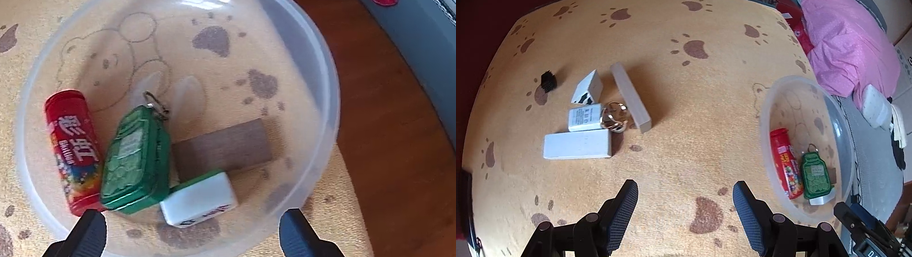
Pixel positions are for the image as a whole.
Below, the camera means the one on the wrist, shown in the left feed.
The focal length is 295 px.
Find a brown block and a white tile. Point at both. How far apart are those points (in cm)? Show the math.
Brown block: pixel (223, 149), depth ≈ 17.7 cm
White tile: pixel (200, 204), depth ≈ 15.4 cm
Gap across the image ≈ 3.2 cm
Depth gap = 17.7 - 15.4 = 2.3 cm
Straight-line distance = sqrt(gap across the image^2 + depth gap^2) = sqrt(3.2^2 + 2.3^2) = 3.9 cm
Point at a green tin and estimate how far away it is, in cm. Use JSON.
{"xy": [138, 166], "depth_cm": 15.5}
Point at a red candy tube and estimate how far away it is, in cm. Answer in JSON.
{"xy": [73, 149], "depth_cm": 18.2}
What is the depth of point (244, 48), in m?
0.217
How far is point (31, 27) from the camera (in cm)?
28.8
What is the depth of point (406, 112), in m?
0.832
